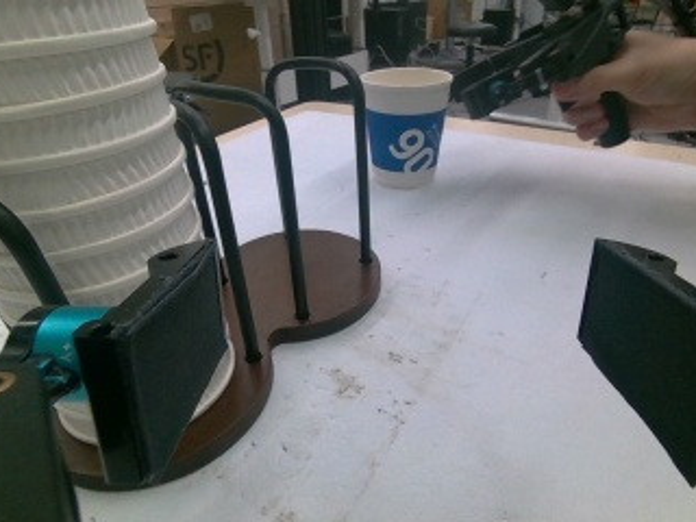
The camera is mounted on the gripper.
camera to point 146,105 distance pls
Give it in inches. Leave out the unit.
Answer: 5.9
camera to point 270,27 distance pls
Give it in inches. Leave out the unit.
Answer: 84.2
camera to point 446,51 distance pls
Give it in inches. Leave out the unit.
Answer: 149.0
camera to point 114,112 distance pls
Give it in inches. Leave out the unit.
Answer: 5.5
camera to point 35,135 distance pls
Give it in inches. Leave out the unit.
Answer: 5.1
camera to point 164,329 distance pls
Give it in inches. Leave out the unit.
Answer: 3.1
